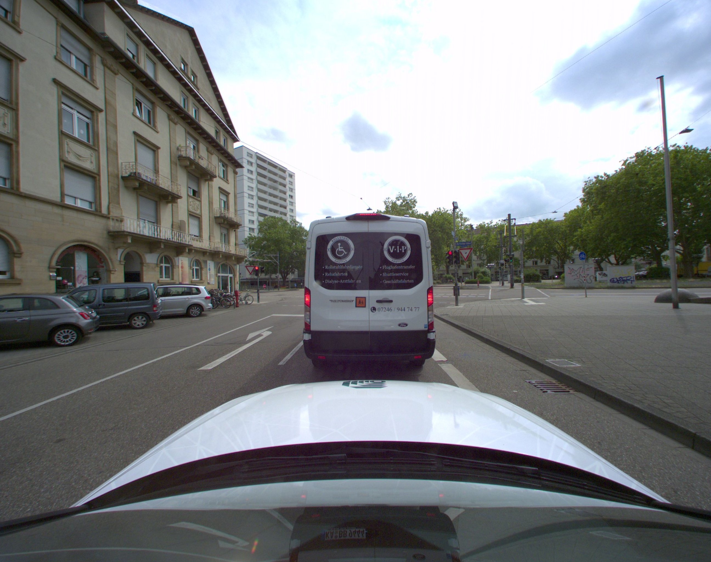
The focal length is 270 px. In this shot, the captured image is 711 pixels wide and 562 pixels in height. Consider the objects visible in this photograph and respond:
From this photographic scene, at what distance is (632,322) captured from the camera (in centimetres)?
705

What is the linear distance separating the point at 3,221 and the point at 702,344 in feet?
71.7

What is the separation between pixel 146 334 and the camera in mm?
9526

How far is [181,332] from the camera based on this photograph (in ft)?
31.0

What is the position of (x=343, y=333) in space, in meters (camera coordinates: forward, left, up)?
(3.86, 0.24, -0.78)

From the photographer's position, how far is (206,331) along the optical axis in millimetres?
9472

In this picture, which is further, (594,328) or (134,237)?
(134,237)

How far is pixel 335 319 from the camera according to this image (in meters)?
3.85

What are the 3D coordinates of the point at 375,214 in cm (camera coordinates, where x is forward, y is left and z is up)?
(397, -22, 96)

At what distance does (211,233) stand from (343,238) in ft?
86.4

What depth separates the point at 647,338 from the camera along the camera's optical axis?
5.40 metres

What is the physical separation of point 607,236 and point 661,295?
45.0 meters

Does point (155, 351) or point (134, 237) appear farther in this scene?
point (134, 237)

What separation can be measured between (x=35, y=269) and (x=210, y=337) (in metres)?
10.6

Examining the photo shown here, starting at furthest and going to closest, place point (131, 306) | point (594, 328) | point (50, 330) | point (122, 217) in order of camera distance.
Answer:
1. point (122, 217)
2. point (131, 306)
3. point (50, 330)
4. point (594, 328)

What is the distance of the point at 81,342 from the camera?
8096 mm

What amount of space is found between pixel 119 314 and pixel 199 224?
54.6 ft

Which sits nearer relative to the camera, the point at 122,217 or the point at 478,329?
the point at 478,329

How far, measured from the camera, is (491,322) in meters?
8.39

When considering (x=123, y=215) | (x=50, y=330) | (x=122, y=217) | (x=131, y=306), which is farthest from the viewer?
(x=123, y=215)

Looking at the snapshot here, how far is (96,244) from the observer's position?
14550mm

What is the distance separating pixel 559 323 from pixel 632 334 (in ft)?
5.31

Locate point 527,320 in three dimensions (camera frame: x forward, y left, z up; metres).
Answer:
(8.28, -5.20, -1.26)
